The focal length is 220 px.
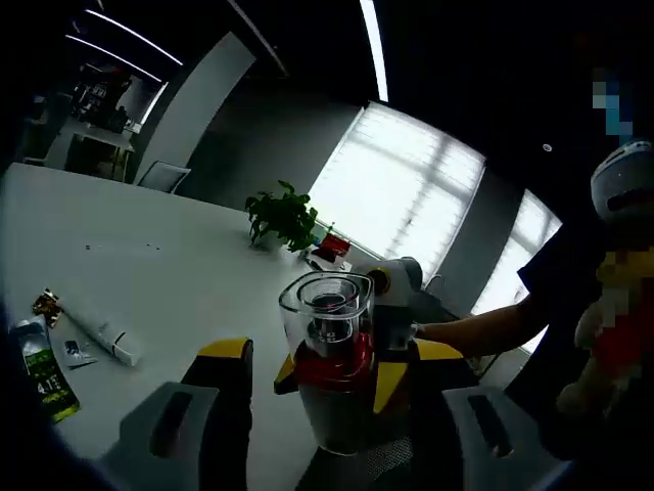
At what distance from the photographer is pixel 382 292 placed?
0.21 meters

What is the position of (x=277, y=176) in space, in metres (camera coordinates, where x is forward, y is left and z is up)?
(2.693, 0.718, 0.900)

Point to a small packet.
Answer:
(74, 351)

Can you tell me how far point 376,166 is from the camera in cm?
248.6

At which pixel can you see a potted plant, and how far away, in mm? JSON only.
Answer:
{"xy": [281, 215], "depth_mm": 964}

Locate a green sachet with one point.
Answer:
(41, 373)

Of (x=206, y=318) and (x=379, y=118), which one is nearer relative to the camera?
(x=206, y=318)

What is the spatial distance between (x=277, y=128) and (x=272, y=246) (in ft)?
7.98

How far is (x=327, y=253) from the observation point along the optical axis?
1629 mm

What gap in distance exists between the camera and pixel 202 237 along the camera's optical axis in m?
0.72

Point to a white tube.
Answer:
[97,329]

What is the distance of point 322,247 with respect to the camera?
5.323ft

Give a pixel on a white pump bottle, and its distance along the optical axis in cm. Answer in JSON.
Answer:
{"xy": [329, 360], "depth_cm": 9.6}

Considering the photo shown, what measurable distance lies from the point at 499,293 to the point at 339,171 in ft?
8.38

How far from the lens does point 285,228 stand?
3.183ft

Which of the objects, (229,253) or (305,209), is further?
(305,209)

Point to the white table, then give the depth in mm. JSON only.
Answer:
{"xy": [153, 266], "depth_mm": 391}

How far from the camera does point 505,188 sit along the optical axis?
6.635 feet

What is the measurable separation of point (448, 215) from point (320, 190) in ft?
5.23

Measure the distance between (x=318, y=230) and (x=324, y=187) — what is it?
54.6cm

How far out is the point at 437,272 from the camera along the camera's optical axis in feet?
7.30

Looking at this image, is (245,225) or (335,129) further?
(335,129)

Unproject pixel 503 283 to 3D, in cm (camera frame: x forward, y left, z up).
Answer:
(203.1, -213.6, -48.8)
